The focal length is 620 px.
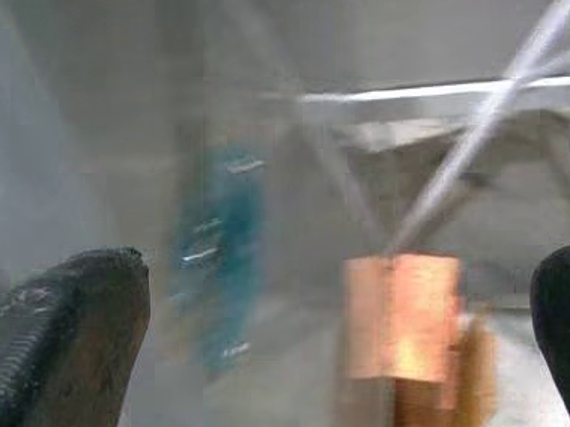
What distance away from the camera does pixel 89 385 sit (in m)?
0.076

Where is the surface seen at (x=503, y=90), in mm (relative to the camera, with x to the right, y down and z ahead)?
(257, -144, 724)

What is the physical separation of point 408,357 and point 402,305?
7.3 cm

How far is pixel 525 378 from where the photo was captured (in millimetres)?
851

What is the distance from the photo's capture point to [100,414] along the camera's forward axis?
8.1 cm

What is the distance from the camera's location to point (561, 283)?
0.090 metres

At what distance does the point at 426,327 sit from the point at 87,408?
0.699 m

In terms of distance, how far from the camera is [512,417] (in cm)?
81.8

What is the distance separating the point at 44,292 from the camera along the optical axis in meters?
0.073

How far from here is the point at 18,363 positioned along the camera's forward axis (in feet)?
0.215

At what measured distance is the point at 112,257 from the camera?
0.321ft

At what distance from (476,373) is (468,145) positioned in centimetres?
31.2

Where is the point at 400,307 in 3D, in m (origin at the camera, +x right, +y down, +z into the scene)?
(0.146, 0.118, 0.763)

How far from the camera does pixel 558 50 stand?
27.69 inches

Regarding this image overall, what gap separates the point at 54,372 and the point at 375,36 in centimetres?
85.2

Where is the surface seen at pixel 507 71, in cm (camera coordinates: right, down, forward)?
(27.3, -17.3, 75.3)

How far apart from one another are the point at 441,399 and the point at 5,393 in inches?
28.07
